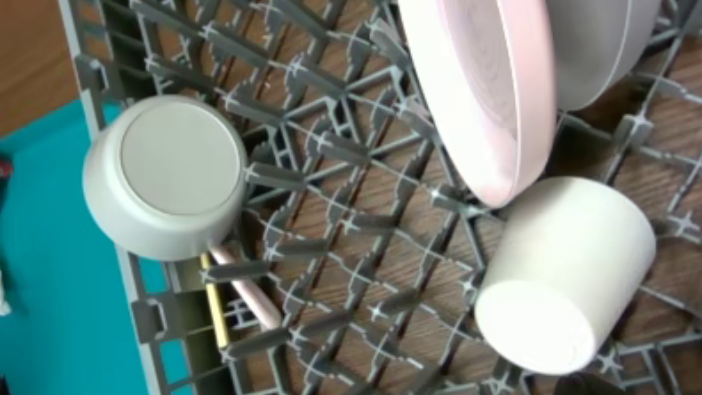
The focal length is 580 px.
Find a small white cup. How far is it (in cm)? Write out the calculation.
Location: (574, 255)
Opposite edges: (508, 360), (608, 187)
Apparent span = sqrt((608 - 508)^2 + (360 - 187)^2) = 200 px
Real span: about 10.2 cm
Distance = focal length * real span / apparent span = 580 * 10.2 / 200 = 29.6 cm
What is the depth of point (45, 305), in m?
0.56
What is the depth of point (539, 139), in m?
0.23
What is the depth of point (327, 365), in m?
0.41
